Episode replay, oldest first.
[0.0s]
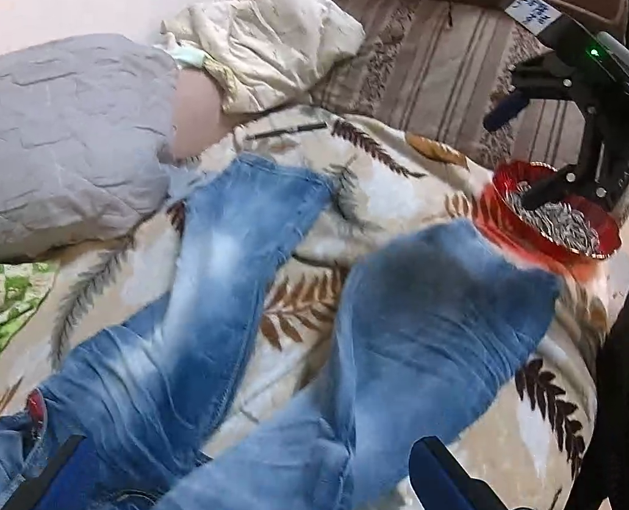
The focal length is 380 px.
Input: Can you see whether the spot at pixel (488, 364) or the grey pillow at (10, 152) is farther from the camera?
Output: The grey pillow at (10, 152)
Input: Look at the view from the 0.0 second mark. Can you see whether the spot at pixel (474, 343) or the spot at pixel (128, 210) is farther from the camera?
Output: The spot at pixel (128, 210)
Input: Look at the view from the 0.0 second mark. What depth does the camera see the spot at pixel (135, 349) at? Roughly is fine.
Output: 29 cm
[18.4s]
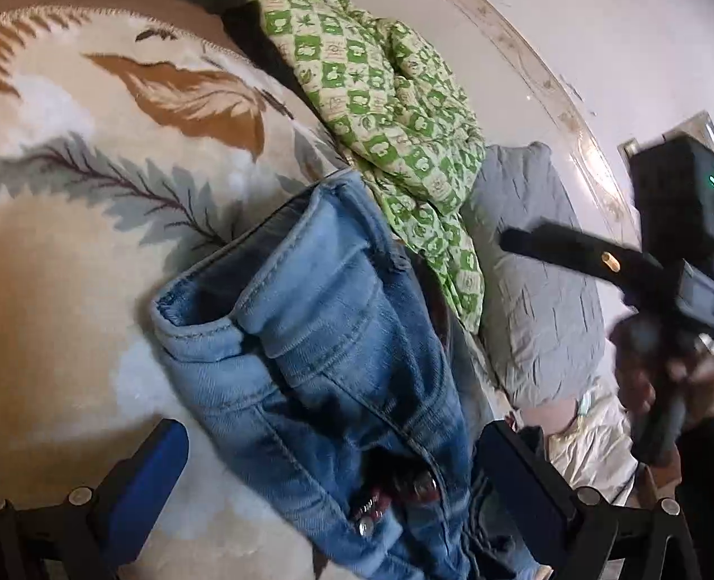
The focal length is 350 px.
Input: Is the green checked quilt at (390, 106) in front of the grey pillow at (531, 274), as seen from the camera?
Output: Yes
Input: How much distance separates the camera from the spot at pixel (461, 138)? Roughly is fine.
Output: 60 cm
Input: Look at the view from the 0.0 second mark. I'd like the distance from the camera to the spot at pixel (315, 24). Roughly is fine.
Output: 69 cm
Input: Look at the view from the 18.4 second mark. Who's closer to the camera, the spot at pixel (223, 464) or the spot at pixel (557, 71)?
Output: The spot at pixel (223, 464)
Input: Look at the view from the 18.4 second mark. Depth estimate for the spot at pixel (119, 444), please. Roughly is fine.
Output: 9 cm
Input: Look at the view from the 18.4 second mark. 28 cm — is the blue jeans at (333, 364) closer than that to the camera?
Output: Yes
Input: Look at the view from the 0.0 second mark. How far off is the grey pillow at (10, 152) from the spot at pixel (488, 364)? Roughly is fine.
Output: 59 cm
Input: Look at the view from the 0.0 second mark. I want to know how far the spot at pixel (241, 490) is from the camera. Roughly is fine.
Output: 17 cm
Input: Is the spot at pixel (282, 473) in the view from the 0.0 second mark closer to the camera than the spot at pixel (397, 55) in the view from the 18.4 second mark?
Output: Yes
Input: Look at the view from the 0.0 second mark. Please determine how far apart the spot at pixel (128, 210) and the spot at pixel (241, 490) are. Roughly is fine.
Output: 39 cm
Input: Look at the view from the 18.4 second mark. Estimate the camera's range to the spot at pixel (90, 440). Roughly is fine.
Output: 8 cm
